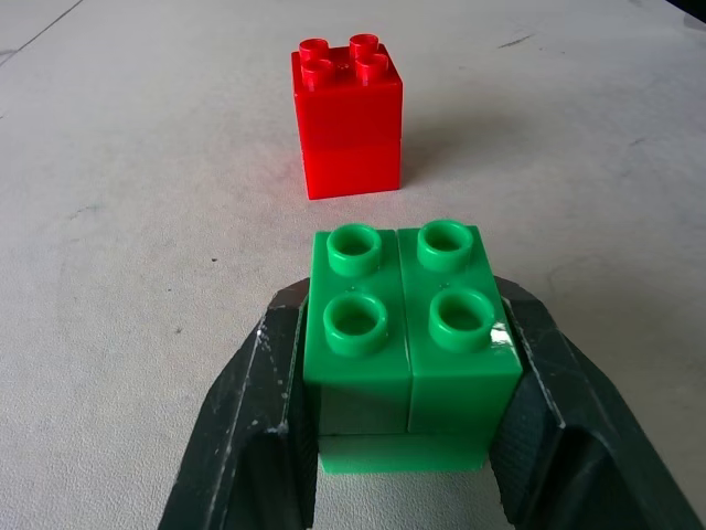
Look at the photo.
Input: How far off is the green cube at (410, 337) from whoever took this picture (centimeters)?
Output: That's 6.9 centimeters.
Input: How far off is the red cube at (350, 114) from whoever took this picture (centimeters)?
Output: That's 14.7 centimeters.
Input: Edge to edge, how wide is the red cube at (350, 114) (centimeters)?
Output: About 3.6 centimeters.
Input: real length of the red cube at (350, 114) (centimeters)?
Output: around 5.3 centimeters
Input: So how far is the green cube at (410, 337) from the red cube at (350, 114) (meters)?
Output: I'd say 0.101 meters.
